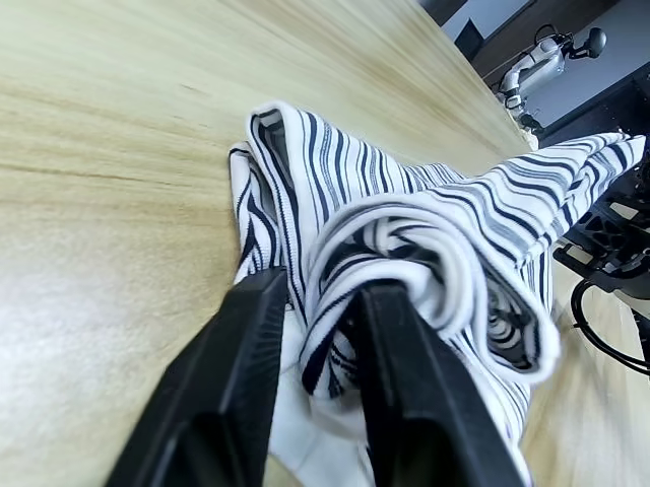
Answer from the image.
Q1. Can you tell how far the T-shirt near (427, 264) is from the camera?
A1. 8.6 cm

Q2. If you stretched a string from the T-shirt near (427, 264) straight to the point at (472, 280), how long would it be?
A2. 1.2 cm

Q3. nearer the camera? the point at (280, 133) or the point at (325, 368)
A3. the point at (325, 368)

Q4. Depth of the point at (317, 415) from the viewer?
A4. 8.8 cm

Q5. Looking at this photo, what's the depth of the point at (349, 172)?
A5. 13.3 cm

Q6. Find the depth of the point at (472, 280).
A6. 8.1 cm

Q7. How far is the point at (338, 361) from me, looking through this camera?
A7. 8.5 cm

Q8. Let me know the depth of the point at (355, 283).
A8. 8.3 cm

